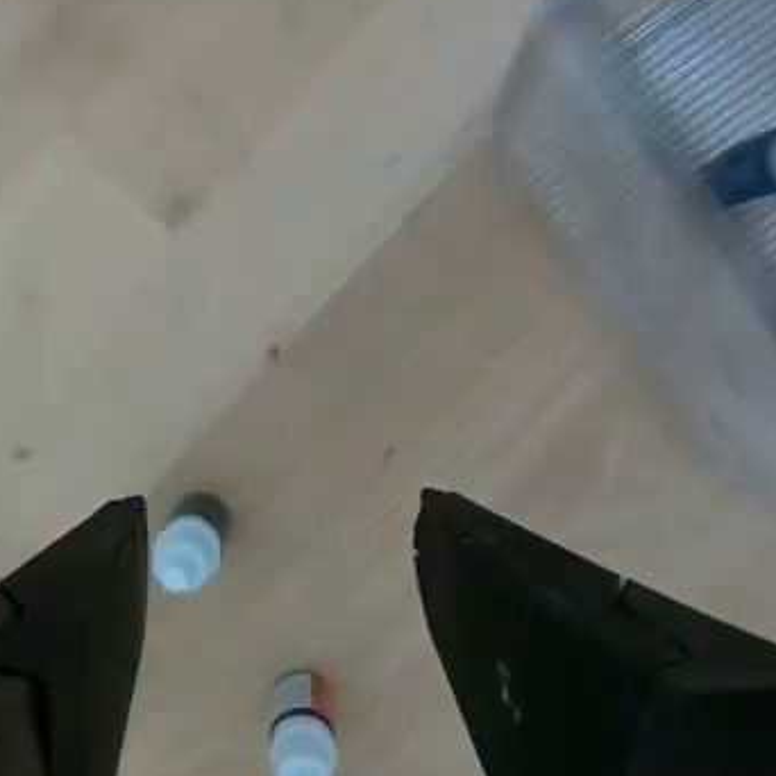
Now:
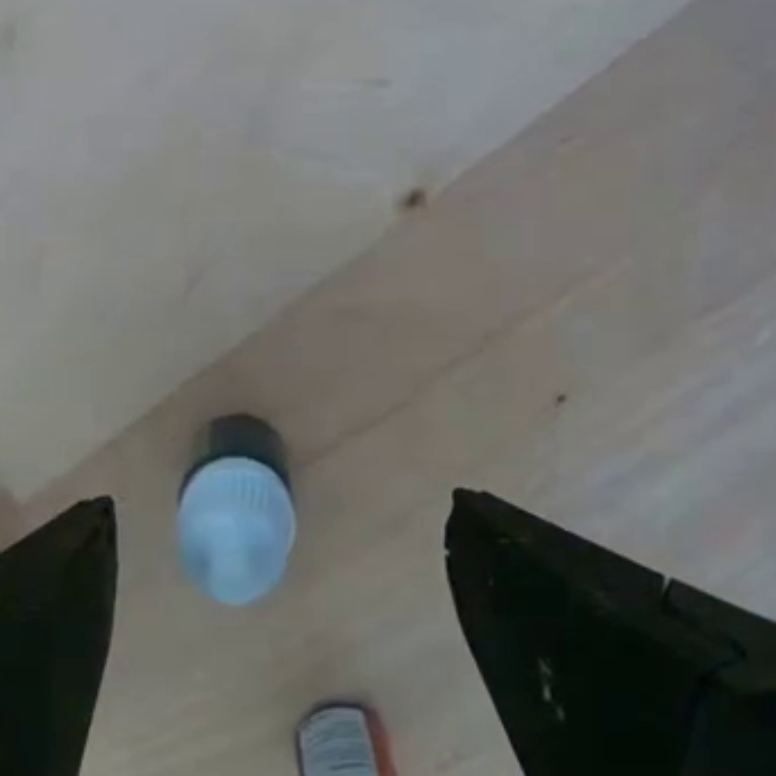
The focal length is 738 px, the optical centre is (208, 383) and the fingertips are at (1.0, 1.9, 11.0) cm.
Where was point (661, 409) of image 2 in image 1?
[455, 449]
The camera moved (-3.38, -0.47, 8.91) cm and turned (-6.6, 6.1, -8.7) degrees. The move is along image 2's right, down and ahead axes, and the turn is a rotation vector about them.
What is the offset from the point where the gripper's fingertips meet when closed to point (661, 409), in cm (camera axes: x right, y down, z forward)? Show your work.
Match in image 1: (455, 449)
Lens distortion: small
With the camera's turn undone = (455, 449) rotated by (6.6, -6.1, 8.7) degrees = (363, 393)
Disparity in x = 363 - 661 = -298 px
Pixels from centre = 363 - 208 = 155 px
Depth = (focal length * move right - pixels from centre * move ahead) / disparity = (738 * (-3.38) - 155 * 8.91) / (-298) = (-2494.44 - 1381.05) / (-298) = -3875.49 / (-298) = 13.0 cm
Right of the camera = (x - centre x) * depth / focal length = (661 - 208) * 13.0 / 738 = 8.0 cm
Down from the camera = (y - centre y) * depth / focal length = (409 - 383) * 13.0 / 738 = 0.5 cm
Offset = (right, down, depth) - fingertips = (8.0, 0.5, 13.0) - (1.0, 1.9, 11.0) = (7.0, -1.4, 2.0) cm
Between the fingers? no
